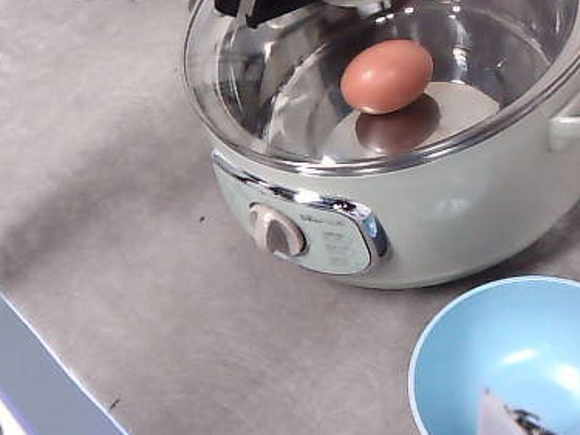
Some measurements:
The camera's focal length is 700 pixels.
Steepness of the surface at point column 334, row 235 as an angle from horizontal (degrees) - 85°
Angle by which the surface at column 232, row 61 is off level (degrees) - 66°
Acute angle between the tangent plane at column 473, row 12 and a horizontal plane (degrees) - 66°
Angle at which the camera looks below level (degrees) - 51°
